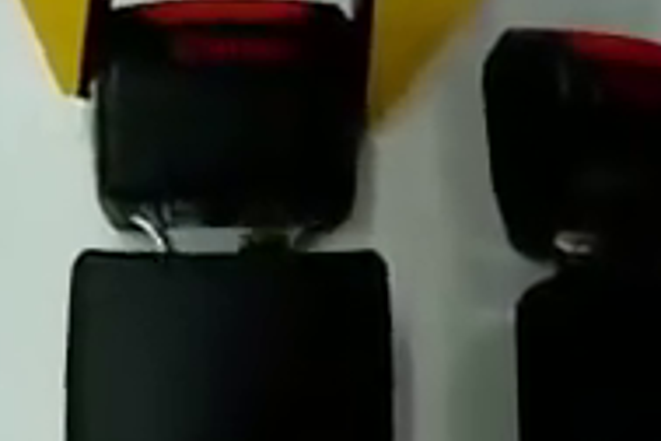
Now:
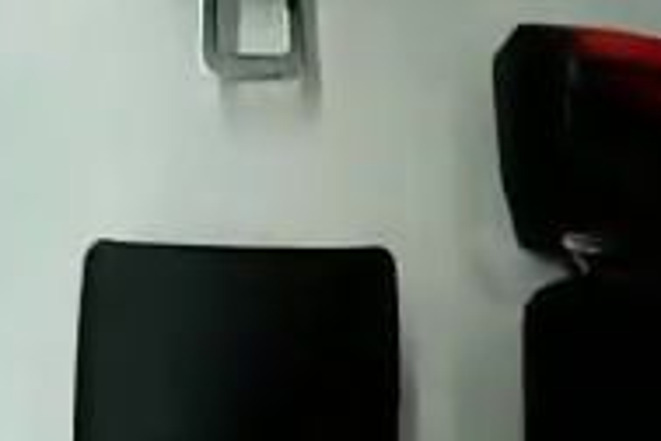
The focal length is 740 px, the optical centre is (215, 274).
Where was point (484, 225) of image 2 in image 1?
[476, 229]
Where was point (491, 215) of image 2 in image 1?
[483, 218]
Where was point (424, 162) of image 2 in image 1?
[415, 167]
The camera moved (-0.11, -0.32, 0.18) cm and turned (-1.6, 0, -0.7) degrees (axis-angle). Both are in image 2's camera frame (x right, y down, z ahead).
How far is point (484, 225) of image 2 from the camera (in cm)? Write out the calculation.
Same point in image 1: (476, 229)
Lens distortion: too large to triangulate
Estimated depth ≈ 15.1 cm
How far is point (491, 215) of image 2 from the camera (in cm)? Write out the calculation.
Same point in image 1: (483, 218)
Lens distortion: too large to triangulate
Estimated depth ≈ 15.1 cm
